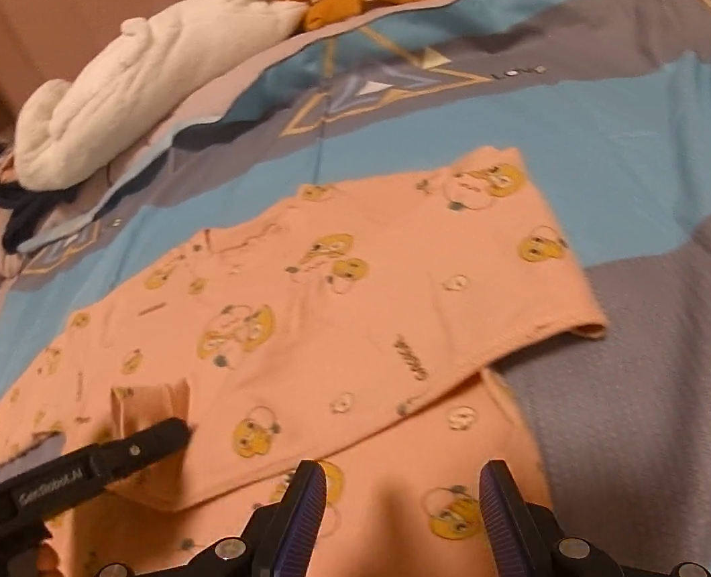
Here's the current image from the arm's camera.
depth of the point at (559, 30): 15.9 inches
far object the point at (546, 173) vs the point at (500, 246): the point at (546, 173)
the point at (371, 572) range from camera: 5.6 inches
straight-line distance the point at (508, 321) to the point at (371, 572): 5.0 inches
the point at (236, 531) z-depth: 6.9 inches
